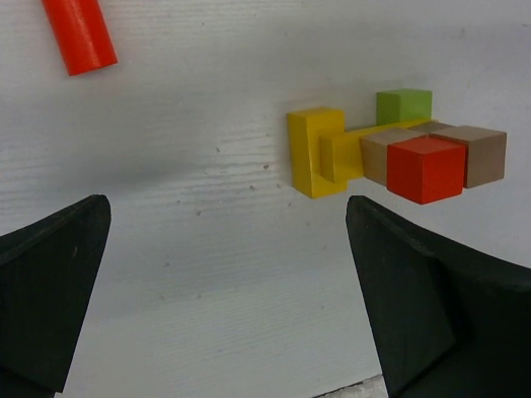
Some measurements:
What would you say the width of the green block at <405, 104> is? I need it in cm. 2.0 cm.
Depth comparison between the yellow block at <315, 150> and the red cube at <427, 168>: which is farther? The yellow block.
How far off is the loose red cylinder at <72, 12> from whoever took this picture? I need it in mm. 177 mm.
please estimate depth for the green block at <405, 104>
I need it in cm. 24.5 cm.
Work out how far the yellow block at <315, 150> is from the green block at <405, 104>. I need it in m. 0.068 m.
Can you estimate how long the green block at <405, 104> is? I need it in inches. 1.4 in.
